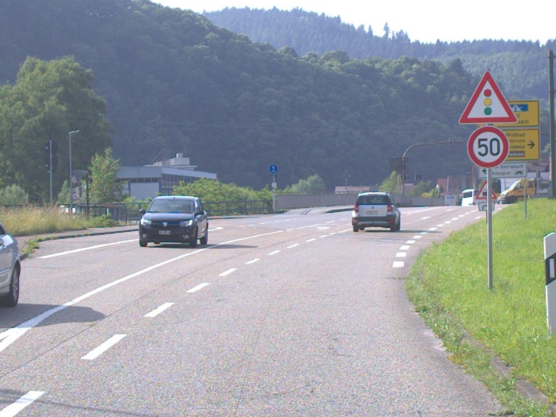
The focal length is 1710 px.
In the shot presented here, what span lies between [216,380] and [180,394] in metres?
1.00

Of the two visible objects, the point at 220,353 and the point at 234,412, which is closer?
the point at 234,412

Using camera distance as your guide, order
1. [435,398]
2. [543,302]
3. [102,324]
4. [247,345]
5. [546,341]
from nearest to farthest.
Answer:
[435,398] → [546,341] → [247,345] → [102,324] → [543,302]

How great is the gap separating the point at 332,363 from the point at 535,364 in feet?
6.54

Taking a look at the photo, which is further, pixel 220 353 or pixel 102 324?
pixel 102 324

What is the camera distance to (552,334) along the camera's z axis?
15.1 meters

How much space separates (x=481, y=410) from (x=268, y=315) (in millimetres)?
9054

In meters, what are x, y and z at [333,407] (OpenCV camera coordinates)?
(0.38, 1.36, 11.73)

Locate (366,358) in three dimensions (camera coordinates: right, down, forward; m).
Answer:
(0.81, 1.36, 15.61)

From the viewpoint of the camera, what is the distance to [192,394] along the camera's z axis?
40.6 ft

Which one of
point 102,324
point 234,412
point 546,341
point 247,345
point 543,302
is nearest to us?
point 234,412

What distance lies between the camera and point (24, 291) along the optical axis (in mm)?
24432

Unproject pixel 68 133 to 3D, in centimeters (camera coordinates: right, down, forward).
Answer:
(-825, -295, 6735)

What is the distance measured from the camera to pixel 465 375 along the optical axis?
14084 millimetres

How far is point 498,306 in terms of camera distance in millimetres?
19538

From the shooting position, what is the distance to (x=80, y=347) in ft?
52.6

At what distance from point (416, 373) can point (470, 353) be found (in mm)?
2080

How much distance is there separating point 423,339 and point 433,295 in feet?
23.2

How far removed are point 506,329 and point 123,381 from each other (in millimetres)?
5278

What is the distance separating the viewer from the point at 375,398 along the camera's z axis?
12.4 metres

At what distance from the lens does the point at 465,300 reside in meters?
21.7

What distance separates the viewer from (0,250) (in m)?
21.4

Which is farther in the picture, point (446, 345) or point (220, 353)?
point (446, 345)
